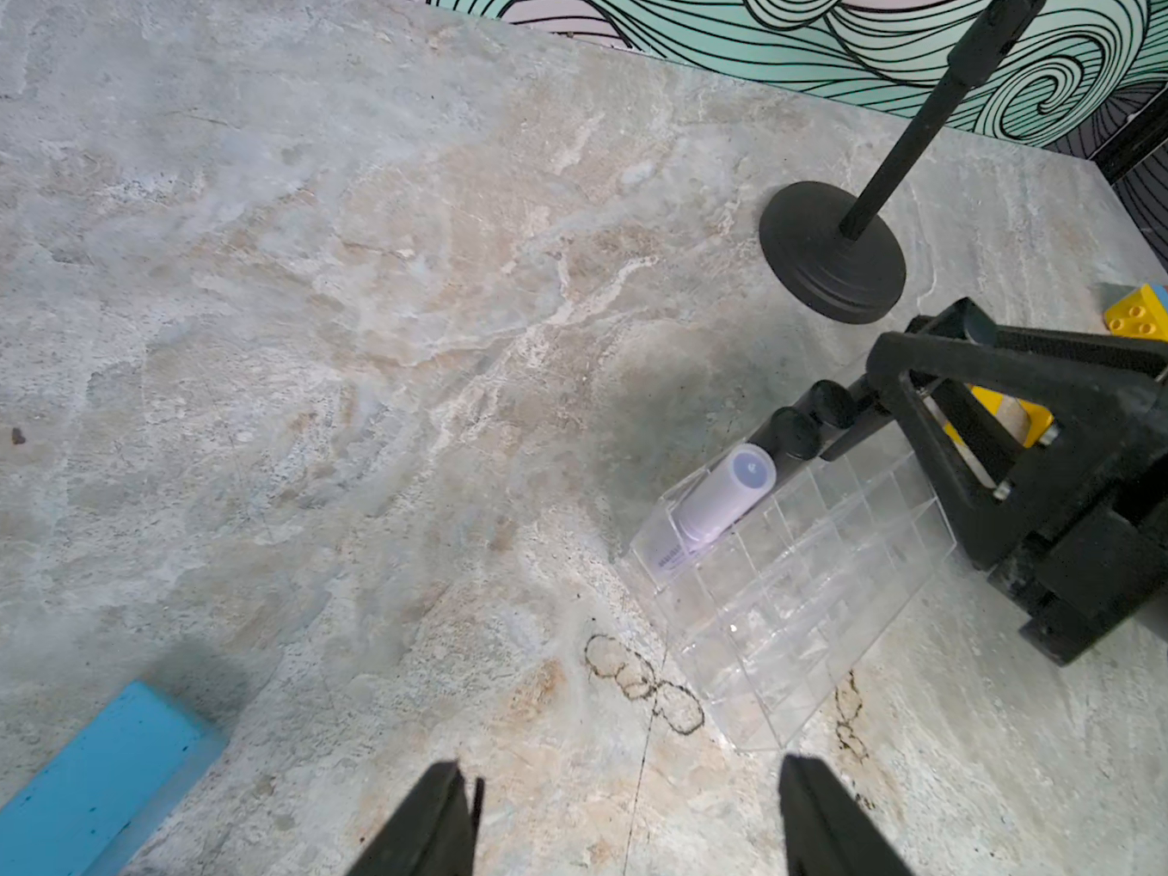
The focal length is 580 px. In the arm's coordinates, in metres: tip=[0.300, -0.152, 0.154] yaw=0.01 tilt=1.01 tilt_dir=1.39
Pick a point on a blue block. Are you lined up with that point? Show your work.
Blue block: at (81, 813)
Spot straight below the gripper: (512, 799)
Gap right in the picture ≈ -0.123 m
Gap up in the picture ≈ -0.004 m
Picture right, in the arm's axes = (cos(yaw), sin(yaw)) = (cos(0.01), sin(0.01)) = (1.000, 0.010)
Picture up, in the arm's axes = (-sin(yaw), cos(yaw)) = (-0.010, 1.000)
Move = gap right × picture right + gap up × picture up = -0.123 × (1.000, 0.010) + (-0.004) × (-0.010, 1.000) = (-0.123, -0.005) m
Target = tip + move = (0.300, -0.152) + (-0.123, -0.005) = (0.177, -0.157) m
Length of the move = √((-0.123)² + (-0.005)²) = 0.123 m
Lined up (within 0.02 m)? 0.123 ≥ 0.02, so no
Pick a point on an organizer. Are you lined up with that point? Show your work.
Organizer: at (796, 614)
Spot straight below the gripper: (512, 799)
Gap right in the picture ≈ 0.133 m
Gap up in the picture ≈ 0.076 m
Picture right, in the arm's axes = (cos(yaw), sin(yaw)) = (cos(0.01), sin(0.01)) = (1.000, 0.010)
Picture up, in the arm's axes = (-sin(yaw), cos(yaw)) = (-0.010, 1.000)
Move = gap right × picture right + gap up × picture up = 0.133 × (1.000, 0.010) + 0.076 × (-0.010, 1.000) = (0.132, 0.077) m
Target = tip + move = (0.300, -0.152) + (0.132, 0.077) = (0.432, -0.075) m
Length of the move = √(0.132² + 0.077²) = 0.153 m
Lined up (within 0.02 m)? 0.153 ≥ 0.02, so no
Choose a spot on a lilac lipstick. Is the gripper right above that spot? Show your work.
Lilac lipstick: at (722, 496)
Spot straight below the gripper: (512, 799)
Gap right in the picture ≈ 0.048 m
Gap up in the picture ≈ 0.079 m
Picture right, in the arm's axes = (cos(yaw), sin(yaw)) = (cos(0.01), sin(0.01)) = (1.000, 0.010)
Picture up, in the arm's axes = (-sin(yaw), cos(yaw)) = (-0.010, 1.000)
Move = gap right × picture right + gap up × picture up = 0.048 × (1.000, 0.010) + 0.079 × (-0.010, 1.000) = (0.047, 0.079) m
Target = tip + move = (0.300, -0.152) + (0.047, 0.079) = (0.347, -0.073) m
Length of the move = √(0.047² + 0.079²) = 0.092 m
Lined up (within 0.02 m)? 0.092 ≥ 0.02, so no
